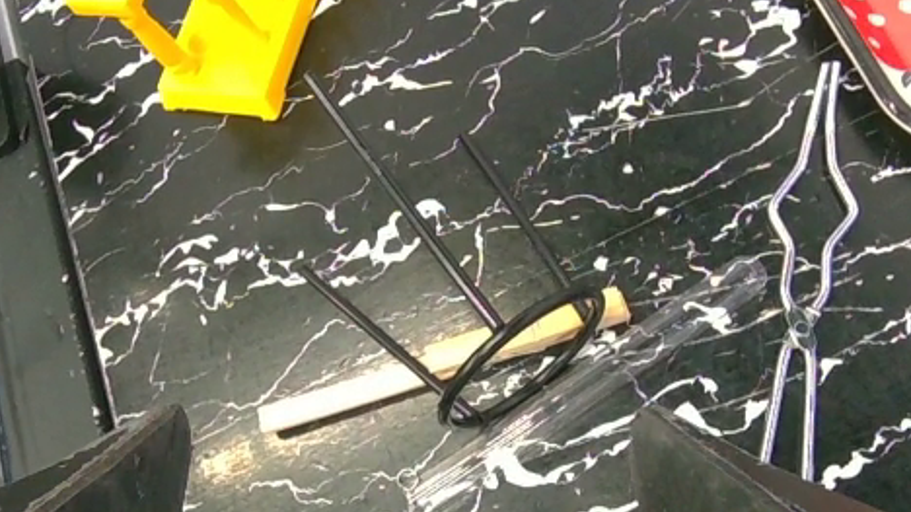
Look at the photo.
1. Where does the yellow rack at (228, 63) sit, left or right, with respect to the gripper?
left
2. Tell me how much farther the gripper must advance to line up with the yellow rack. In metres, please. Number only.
0.307
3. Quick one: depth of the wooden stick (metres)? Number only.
0.351
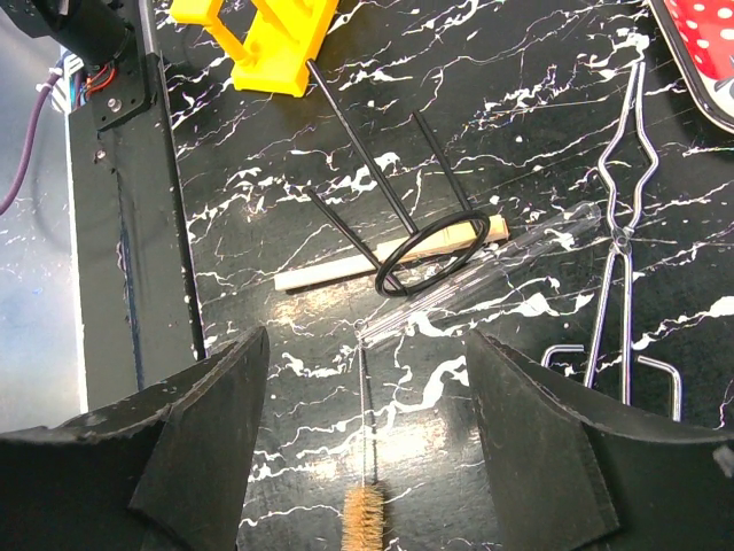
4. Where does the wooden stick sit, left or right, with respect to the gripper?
right
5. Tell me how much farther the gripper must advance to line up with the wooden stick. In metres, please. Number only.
0.137
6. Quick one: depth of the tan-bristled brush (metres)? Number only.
0.280
